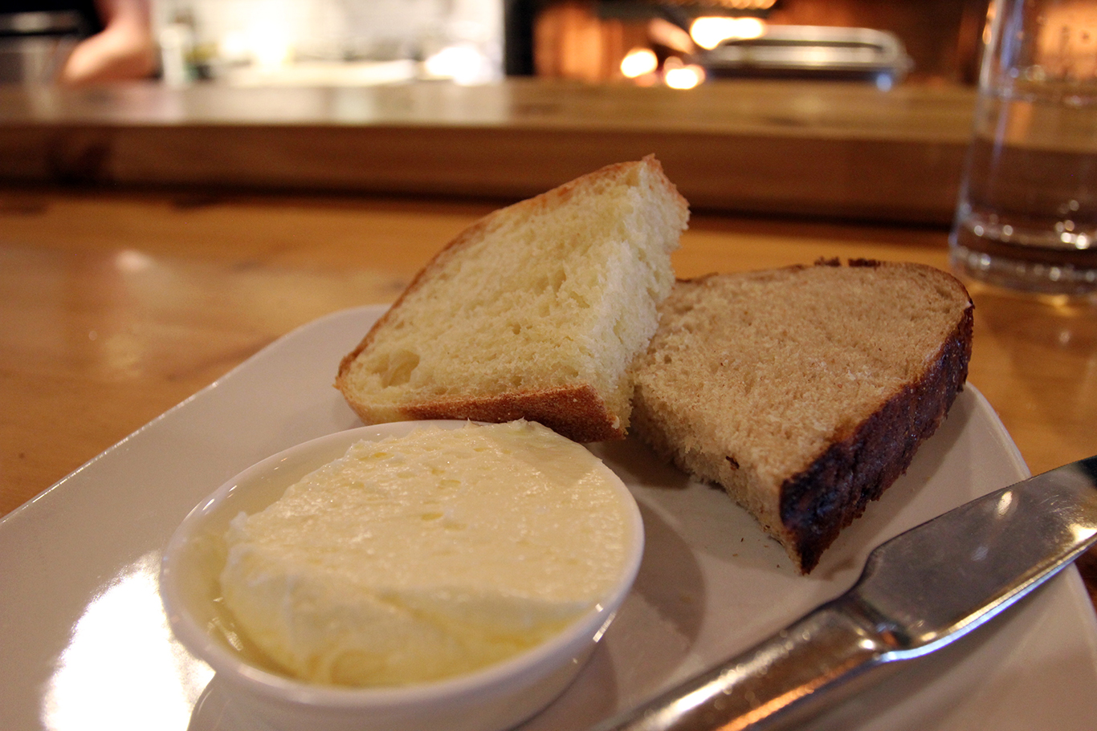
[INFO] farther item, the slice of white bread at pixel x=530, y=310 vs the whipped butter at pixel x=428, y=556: The slice of white bread.
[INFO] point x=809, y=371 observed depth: 17.2 cm.
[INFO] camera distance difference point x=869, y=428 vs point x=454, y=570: 2.8 cm.
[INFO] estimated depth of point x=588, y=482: 14.8 cm.
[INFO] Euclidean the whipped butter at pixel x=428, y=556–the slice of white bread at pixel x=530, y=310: 6.3 cm.
